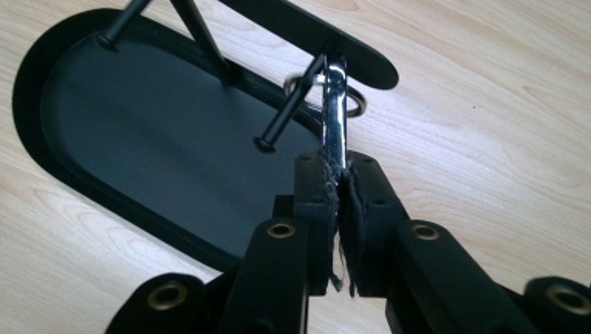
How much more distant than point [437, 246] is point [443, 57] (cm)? I'd say 24.1 centimetres.
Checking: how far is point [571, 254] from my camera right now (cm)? I'd estimate 28.7 centimetres.
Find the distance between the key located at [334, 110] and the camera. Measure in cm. Approximately 9.0 centimetres.
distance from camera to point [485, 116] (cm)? Around 30.1 centimetres.
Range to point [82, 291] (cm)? It's about 29.4 centimetres away.
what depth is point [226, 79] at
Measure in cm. 29.7 centimetres or so.
